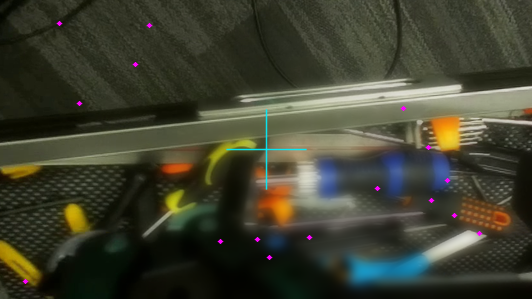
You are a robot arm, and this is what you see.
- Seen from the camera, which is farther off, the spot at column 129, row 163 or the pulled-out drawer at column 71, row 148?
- the spot at column 129, row 163
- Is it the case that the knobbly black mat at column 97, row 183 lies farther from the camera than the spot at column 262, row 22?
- no
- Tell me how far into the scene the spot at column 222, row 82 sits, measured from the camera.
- 1.265 metres
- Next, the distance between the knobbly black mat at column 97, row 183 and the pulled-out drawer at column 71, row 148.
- 0.082 metres
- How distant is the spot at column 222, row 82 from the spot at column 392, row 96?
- 0.948 metres
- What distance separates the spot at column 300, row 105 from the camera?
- 0.356 metres
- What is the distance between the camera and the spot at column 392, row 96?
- 0.351 metres
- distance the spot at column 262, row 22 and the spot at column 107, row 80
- 0.426 metres
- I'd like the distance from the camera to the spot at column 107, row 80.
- 1.268 metres
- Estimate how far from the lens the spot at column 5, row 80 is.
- 1.282 metres
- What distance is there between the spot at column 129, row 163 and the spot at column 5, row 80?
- 1.031 metres
